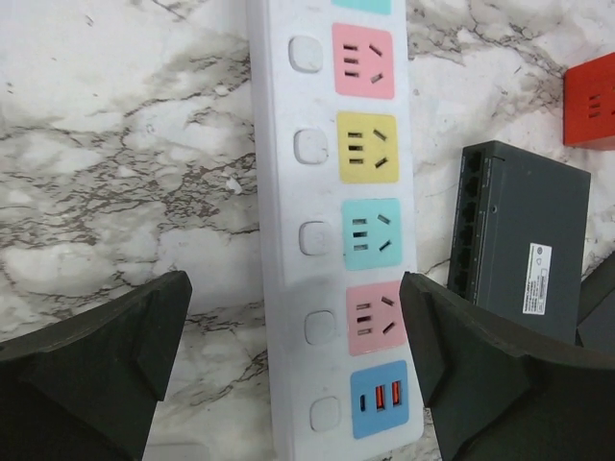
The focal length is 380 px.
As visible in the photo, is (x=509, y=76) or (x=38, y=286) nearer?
(x=38, y=286)

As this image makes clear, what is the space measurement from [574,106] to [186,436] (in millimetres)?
342

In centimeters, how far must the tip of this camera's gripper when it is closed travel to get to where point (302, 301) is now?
2.5

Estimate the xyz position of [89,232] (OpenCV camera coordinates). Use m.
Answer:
(-0.096, -0.001, 0.163)

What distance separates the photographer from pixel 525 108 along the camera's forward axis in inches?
10.76

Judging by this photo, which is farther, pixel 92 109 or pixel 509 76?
pixel 509 76

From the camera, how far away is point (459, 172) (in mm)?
248

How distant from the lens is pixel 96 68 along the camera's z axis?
0.534 feet

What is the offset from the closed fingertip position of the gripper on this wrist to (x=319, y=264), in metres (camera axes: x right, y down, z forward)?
(0.011, -0.005, 0.026)

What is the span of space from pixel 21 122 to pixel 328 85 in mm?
131

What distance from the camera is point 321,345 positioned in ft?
0.577

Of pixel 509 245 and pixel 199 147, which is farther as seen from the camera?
pixel 509 245

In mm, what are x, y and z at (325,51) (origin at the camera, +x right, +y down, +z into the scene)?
(7, -85, 174)

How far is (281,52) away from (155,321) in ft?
0.404

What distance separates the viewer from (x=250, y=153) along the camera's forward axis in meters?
0.191

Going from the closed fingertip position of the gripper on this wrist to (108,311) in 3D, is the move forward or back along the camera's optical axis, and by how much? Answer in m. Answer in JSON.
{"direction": "back", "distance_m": 0.048}

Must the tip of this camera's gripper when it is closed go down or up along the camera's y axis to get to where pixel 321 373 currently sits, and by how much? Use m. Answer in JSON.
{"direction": "down", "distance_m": 0.046}

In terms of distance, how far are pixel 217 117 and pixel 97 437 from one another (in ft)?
0.468

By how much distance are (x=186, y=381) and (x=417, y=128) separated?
0.194 metres

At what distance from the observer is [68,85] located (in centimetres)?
15.9

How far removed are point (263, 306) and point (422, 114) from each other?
0.499 ft

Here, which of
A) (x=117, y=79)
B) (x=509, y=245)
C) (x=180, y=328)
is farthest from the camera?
(x=509, y=245)

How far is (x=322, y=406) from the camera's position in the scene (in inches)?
6.94

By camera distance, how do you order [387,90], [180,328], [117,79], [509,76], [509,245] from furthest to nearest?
[509,76] > [509,245] > [387,90] > [117,79] > [180,328]

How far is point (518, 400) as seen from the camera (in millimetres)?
69

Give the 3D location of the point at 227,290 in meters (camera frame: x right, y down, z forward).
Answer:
(-0.042, 0.028, 0.188)

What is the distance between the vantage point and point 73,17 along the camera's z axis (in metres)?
0.159
